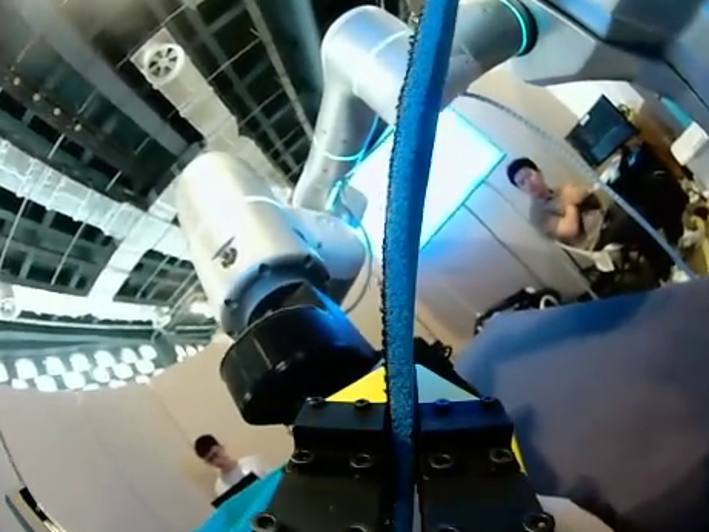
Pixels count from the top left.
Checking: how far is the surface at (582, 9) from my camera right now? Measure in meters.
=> 0.25 m.
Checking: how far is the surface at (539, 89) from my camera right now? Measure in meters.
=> 2.25 m.
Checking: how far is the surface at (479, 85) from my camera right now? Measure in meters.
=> 2.24 m.
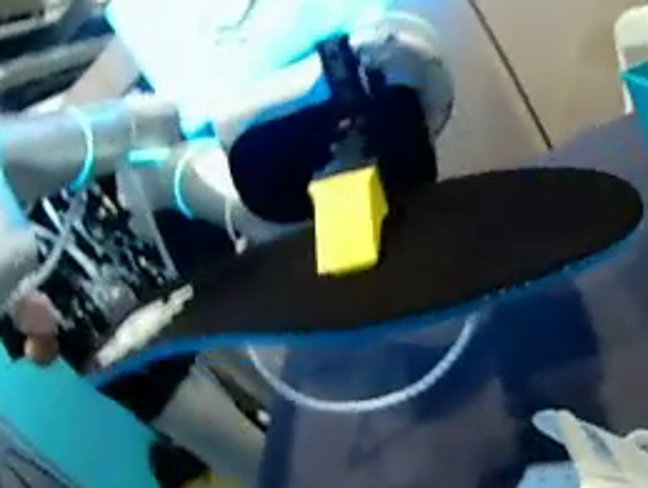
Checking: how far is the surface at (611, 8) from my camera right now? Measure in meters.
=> 1.66 m.
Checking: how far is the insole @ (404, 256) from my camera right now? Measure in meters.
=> 0.18 m.
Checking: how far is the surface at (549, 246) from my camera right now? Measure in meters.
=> 0.15 m.
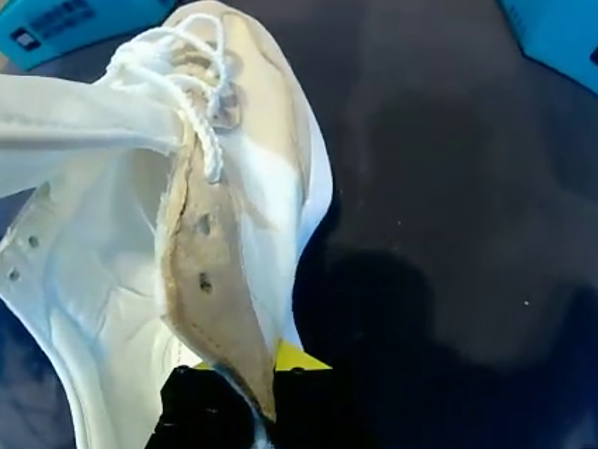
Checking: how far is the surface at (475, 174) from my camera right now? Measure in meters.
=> 0.19 m.
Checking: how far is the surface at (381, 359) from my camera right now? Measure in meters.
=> 0.17 m.
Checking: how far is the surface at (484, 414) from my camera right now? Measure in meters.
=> 0.15 m.
